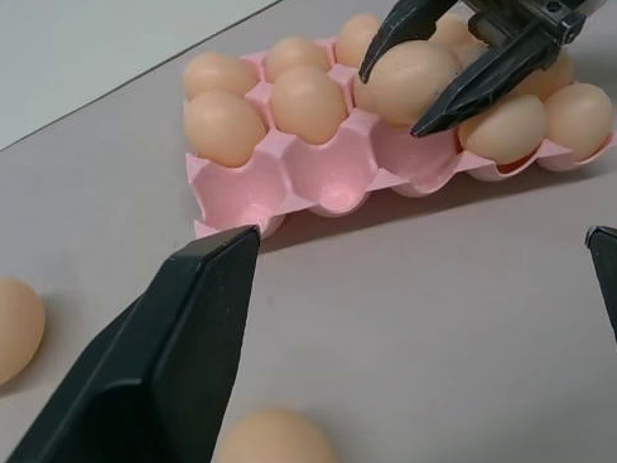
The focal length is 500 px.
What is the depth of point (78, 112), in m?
0.32
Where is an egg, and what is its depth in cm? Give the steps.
Position in the image: (8, 310)
Endpoints: (9, 278), (9, 380)
Apparent size = 380 - 278 = 102 px
Actual size ~ 4.1 cm
Distance from the camera = focal length * actual size / apparent size = 500 * 4.1 / 102 = 20.1 cm
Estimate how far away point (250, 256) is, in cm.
9.4
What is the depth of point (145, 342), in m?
0.06
